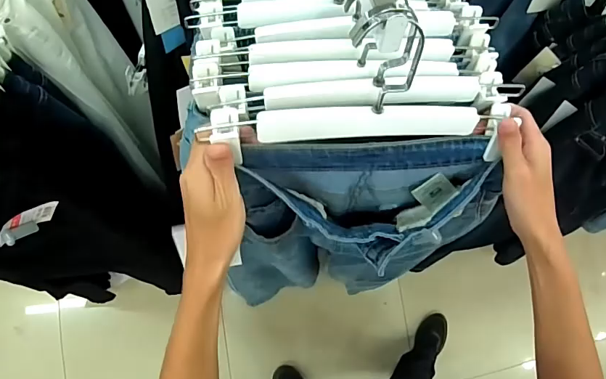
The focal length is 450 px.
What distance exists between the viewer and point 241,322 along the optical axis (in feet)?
4.894

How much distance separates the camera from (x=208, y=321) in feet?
1.276

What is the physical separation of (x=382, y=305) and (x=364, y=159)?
1.155 m

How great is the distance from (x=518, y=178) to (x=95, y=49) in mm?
686

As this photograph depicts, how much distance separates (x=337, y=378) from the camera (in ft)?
4.463

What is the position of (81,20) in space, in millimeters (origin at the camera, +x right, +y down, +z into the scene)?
(-352, -281, 618)

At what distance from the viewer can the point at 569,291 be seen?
361 mm

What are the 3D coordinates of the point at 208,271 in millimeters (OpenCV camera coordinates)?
(-81, 70, 375)

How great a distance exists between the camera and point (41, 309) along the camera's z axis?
4.795 ft

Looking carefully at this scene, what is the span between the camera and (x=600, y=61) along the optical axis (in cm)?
52.0

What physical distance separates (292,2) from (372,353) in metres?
1.257

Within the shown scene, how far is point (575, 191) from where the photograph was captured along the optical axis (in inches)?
30.40

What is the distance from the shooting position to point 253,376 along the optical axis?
1.381 meters

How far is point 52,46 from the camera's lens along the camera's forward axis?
0.514 m

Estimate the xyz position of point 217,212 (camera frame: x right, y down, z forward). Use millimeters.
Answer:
(-70, 18, 363)
